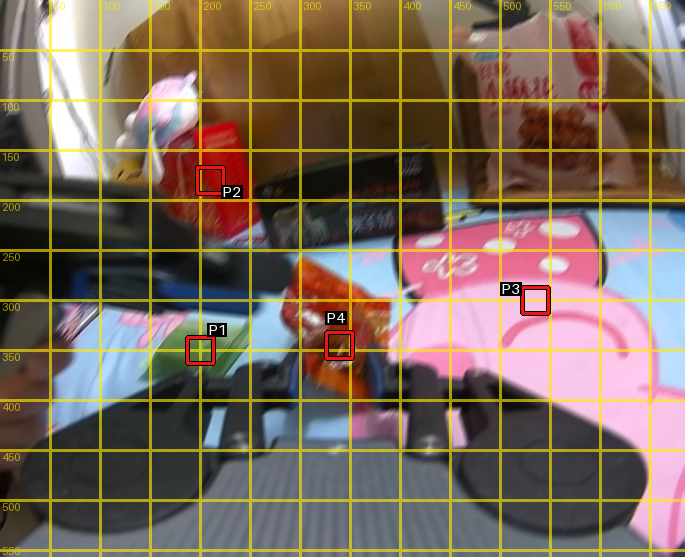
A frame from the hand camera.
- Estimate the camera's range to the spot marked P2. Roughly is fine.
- 471 millimeters
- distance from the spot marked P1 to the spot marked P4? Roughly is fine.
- 117 millimeters
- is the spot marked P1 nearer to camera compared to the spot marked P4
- no
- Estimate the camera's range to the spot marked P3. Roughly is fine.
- 171 millimeters
